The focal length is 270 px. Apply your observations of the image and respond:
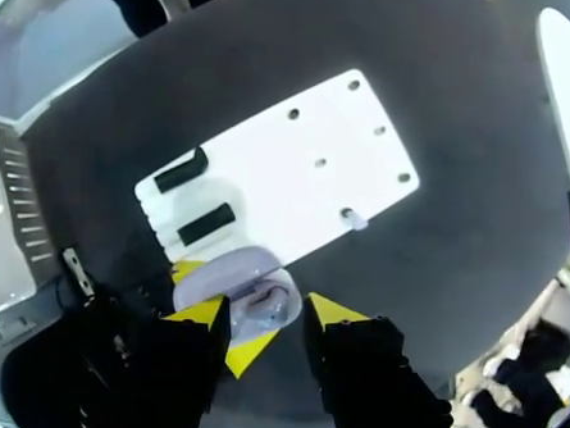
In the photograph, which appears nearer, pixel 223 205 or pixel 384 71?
pixel 223 205

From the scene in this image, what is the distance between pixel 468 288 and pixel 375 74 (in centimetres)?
31.8

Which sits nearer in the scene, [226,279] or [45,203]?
[226,279]

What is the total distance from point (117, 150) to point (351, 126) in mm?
278

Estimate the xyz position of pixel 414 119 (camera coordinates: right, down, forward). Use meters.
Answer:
(0.160, -0.114, 0.293)

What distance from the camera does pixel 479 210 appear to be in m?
0.306

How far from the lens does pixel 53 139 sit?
26.7 centimetres

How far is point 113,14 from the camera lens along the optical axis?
85.3 cm

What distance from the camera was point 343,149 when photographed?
0.286 metres

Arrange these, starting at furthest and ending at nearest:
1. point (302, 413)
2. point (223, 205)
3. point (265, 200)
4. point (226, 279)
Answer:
point (302, 413), point (265, 200), point (223, 205), point (226, 279)

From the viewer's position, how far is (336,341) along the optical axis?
8.2 centimetres

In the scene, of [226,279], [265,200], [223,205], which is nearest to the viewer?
[226,279]

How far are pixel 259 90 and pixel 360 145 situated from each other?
0.423 feet

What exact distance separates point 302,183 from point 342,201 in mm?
47

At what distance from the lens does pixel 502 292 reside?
32.0 centimetres

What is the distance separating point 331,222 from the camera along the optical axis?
11.47 inches

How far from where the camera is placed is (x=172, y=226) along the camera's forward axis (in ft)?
0.922

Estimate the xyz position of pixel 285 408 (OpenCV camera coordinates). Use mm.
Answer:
(2, 275, 312)

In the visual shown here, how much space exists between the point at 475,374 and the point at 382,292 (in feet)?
3.192

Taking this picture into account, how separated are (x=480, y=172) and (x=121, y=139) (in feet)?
1.549

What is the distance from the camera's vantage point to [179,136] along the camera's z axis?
0.919ft

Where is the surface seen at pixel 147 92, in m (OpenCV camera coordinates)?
(-0.165, -0.145, 0.274)
